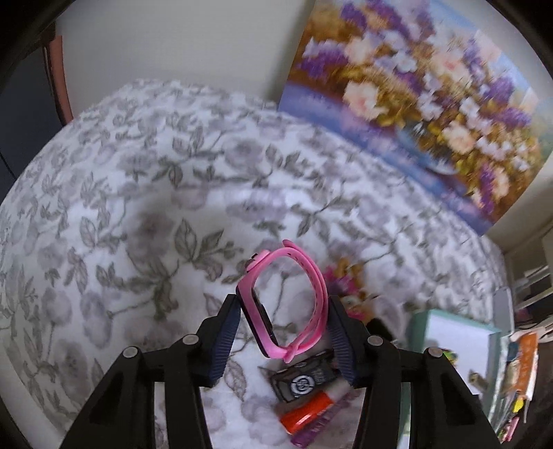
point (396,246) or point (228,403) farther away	Point (396,246)
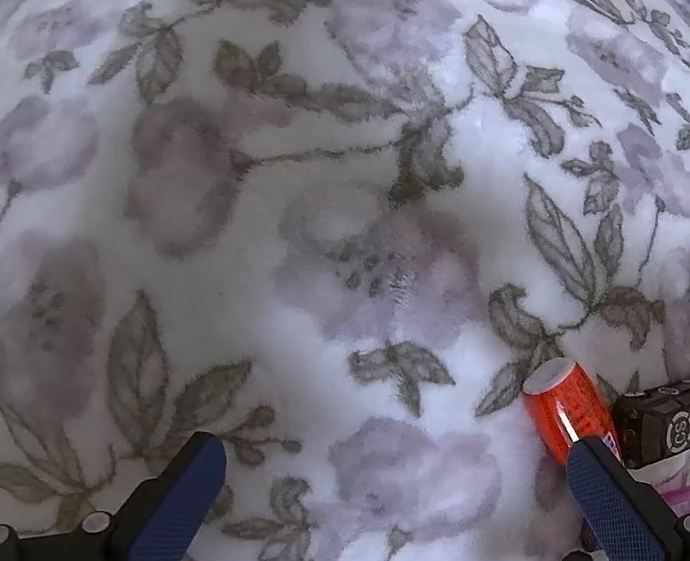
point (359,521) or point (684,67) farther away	Point (684,67)
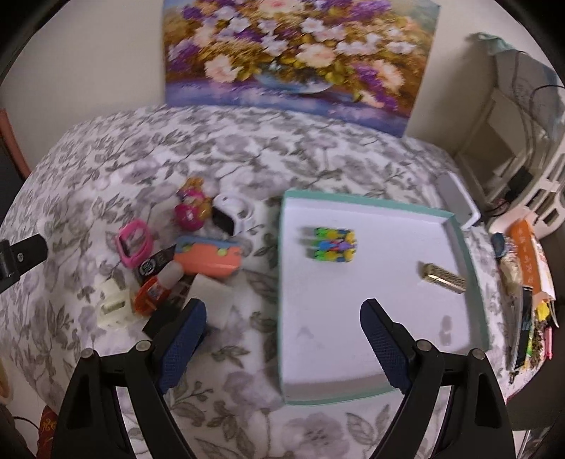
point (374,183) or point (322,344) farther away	Point (374,183)
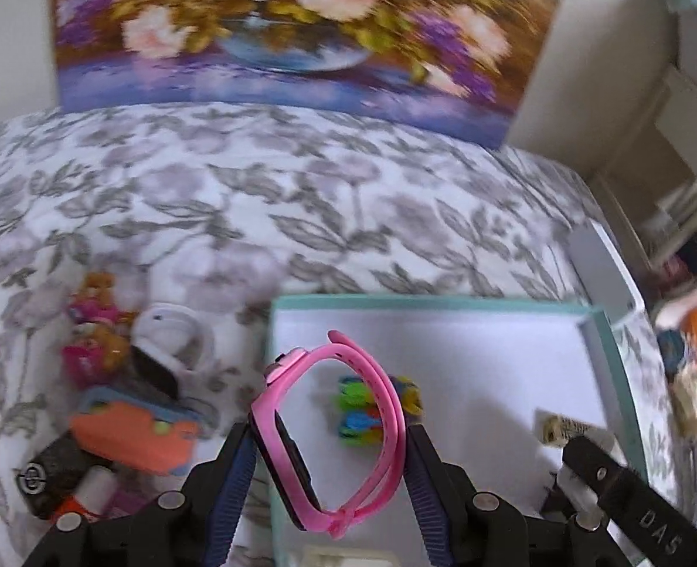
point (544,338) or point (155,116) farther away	Point (155,116)
